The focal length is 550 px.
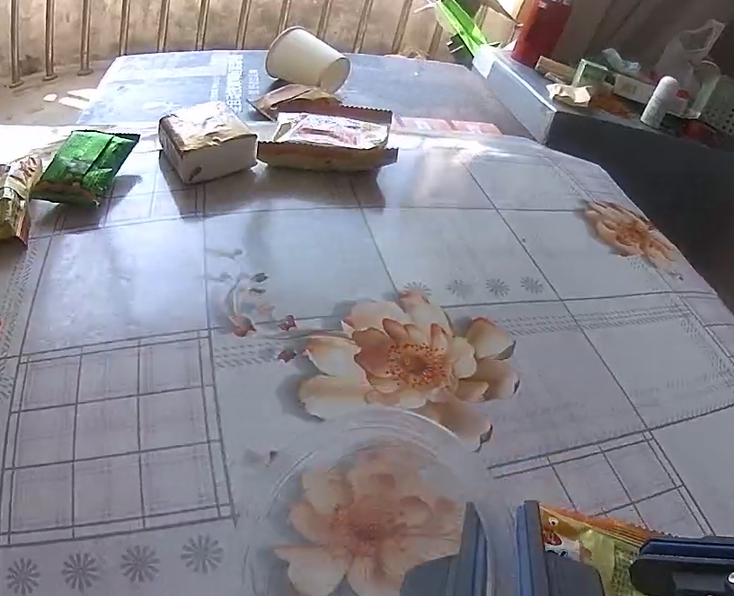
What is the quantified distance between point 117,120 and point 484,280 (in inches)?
16.96

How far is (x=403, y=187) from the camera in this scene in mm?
393

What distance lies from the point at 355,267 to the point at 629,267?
195 mm

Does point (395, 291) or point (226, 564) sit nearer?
point (226, 564)

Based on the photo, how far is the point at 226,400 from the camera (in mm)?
230

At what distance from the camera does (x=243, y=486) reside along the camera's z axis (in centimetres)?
19.9

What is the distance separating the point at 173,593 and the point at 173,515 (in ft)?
0.101

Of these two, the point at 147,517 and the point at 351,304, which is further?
the point at 351,304

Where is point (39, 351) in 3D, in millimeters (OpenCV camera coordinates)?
(-162, 18, 235)

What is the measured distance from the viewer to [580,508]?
0.682ft

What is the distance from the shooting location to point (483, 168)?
0.442 m

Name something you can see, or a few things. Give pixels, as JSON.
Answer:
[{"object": "cup wall", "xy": [393, 495]}]

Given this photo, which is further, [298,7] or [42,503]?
[298,7]

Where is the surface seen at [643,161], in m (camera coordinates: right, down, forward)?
(0.503, -0.277, 0.930)

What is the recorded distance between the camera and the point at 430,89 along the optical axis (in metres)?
0.691

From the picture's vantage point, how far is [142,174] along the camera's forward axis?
0.361 m

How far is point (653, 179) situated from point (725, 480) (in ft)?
2.930

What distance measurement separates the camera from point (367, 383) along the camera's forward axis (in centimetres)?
24.7
